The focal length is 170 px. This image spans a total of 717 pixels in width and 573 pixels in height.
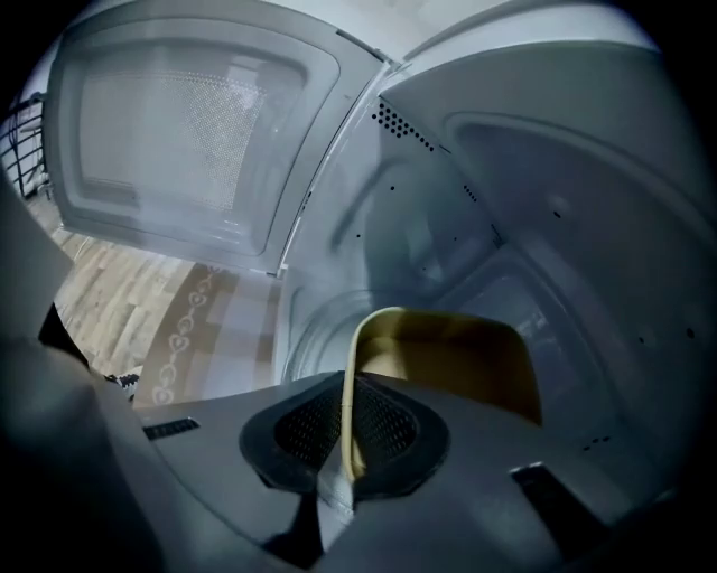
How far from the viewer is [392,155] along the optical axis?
0.122m

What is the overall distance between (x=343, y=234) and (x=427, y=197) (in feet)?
0.335

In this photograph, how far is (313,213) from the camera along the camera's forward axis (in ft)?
0.514

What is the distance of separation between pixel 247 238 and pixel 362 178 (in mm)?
136

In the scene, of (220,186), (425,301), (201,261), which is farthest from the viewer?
(425,301)

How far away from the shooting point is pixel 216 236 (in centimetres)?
15.2

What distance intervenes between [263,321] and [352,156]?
19.0 centimetres

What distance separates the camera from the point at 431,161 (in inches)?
4.93

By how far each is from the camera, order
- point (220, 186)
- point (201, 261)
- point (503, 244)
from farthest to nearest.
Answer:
point (503, 244) > point (201, 261) > point (220, 186)

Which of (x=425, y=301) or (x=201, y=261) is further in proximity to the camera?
(x=425, y=301)

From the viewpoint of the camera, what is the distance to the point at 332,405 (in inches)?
3.54

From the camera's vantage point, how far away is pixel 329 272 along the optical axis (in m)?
0.209

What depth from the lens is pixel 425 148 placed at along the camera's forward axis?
114 mm

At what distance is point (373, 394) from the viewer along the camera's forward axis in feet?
0.287

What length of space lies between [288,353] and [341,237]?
5.21 inches

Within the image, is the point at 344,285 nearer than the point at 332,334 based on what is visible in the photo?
No

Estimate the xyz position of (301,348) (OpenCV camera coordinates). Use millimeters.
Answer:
(-47, 53, 136)

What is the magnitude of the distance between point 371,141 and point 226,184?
0.133 meters

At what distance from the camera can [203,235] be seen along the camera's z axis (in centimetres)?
14.6

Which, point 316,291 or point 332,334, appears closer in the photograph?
point 332,334

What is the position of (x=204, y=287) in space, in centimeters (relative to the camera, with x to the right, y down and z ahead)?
(-17.7, 0.1, 15.7)

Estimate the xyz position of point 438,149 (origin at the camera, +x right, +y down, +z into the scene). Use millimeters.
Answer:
(70, -118, 114)

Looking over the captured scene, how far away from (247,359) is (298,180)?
0.178 m
